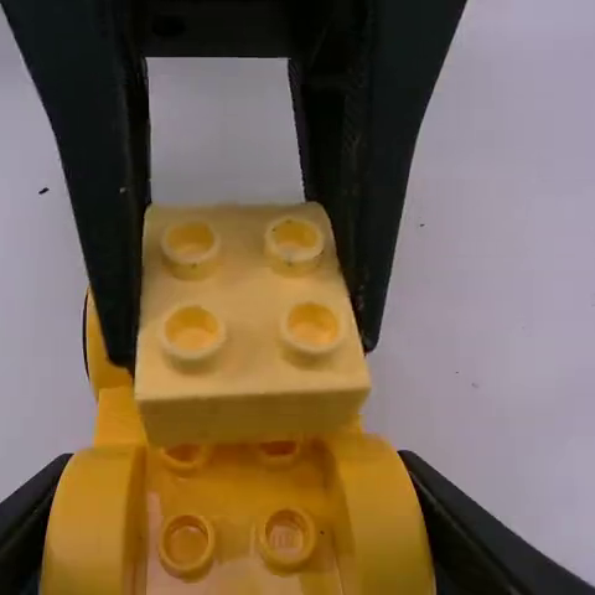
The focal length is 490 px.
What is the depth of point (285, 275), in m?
0.078
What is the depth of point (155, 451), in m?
0.088
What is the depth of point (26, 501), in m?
0.072
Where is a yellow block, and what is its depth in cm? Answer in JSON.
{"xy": [251, 353], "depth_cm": 7.1}
